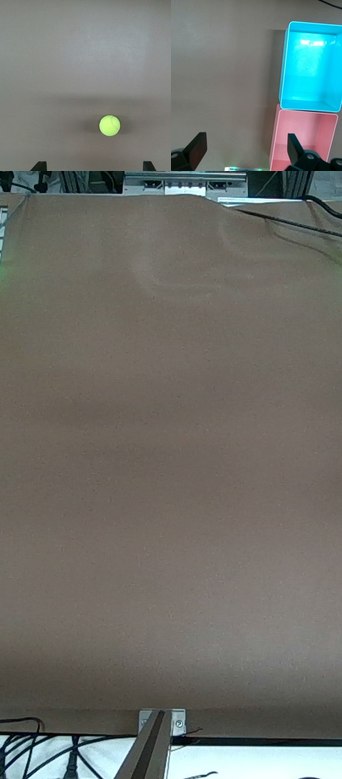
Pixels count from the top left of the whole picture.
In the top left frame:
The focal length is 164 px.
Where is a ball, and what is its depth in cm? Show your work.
Position in the image: (109, 125)
Endpoints: (99, 125), (120, 125)
Apparent size = 120 - 99 = 21 px
Actual size ≈ 6.2 cm
Depth = focal length · actual size / apparent size = 164 · 6.2 / 21 = 48.4 cm
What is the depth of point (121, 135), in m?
0.556
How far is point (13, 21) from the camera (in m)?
0.485
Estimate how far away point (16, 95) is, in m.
0.531
